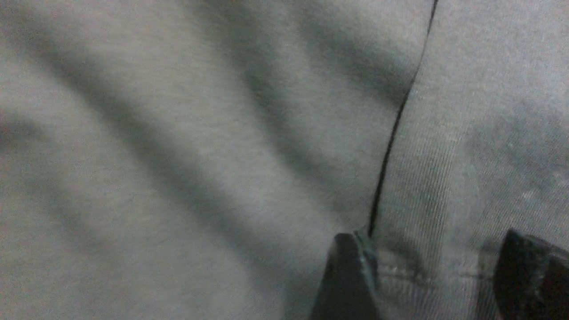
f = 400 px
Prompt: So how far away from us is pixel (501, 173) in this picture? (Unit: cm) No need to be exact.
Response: 13 cm

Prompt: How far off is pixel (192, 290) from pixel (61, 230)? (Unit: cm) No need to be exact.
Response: 4 cm

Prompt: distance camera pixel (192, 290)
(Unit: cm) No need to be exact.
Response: 13 cm

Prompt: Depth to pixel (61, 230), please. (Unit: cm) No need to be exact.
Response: 12 cm

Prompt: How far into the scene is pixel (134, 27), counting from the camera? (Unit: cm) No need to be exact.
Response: 11 cm

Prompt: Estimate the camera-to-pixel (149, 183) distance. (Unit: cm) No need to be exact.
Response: 12 cm

